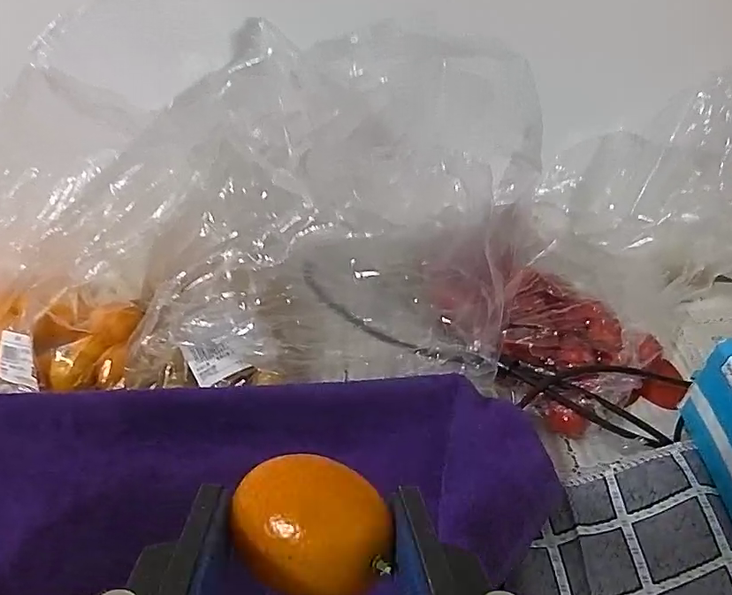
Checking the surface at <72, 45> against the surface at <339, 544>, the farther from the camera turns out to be the surface at <72, 45>.
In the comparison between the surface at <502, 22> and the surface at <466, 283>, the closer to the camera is the surface at <466, 283>.
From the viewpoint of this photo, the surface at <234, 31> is 32 centimeters away.
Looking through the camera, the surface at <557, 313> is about 31 centimeters away.
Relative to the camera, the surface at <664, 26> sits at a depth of 32 centimeters.
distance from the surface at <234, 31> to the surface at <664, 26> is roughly 31 centimeters
